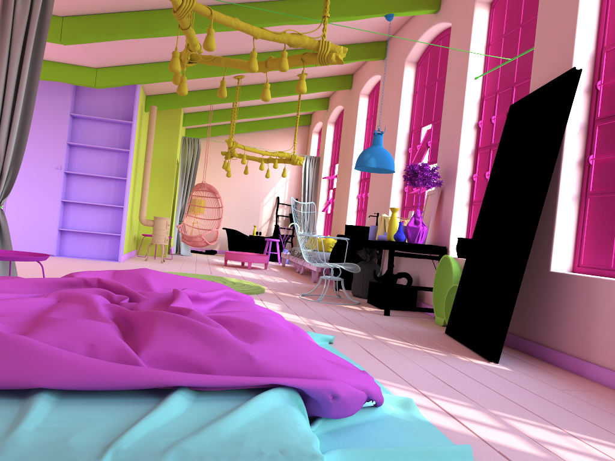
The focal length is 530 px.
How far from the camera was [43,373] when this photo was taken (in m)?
1.56

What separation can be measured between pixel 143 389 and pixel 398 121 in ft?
22.5

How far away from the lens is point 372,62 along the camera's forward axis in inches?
377

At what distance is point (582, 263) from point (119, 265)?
6.57m

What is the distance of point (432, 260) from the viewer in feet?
20.0

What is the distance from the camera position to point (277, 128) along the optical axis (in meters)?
14.7

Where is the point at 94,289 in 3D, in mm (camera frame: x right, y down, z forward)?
(-1004, 250, 2510)

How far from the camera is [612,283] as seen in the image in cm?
357

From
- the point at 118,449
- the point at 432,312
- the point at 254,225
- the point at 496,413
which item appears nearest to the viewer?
the point at 118,449

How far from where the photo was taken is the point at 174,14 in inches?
161

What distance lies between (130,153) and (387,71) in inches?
175

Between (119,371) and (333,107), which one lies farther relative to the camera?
(333,107)

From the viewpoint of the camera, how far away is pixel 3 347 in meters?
1.57

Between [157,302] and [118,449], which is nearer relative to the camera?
[118,449]

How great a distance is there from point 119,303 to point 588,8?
4150 mm

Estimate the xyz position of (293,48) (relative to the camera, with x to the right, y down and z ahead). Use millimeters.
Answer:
(-216, -2998, 8500)

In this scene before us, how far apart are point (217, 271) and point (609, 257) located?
251 inches

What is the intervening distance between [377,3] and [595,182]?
12.5 ft

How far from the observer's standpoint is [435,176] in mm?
5942

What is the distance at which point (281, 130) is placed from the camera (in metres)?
14.8

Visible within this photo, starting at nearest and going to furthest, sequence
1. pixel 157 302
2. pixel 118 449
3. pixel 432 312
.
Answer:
pixel 118 449
pixel 157 302
pixel 432 312

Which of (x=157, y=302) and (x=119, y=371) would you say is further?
(x=157, y=302)

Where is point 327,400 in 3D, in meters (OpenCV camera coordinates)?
(0.07, 0.61, 1.98)
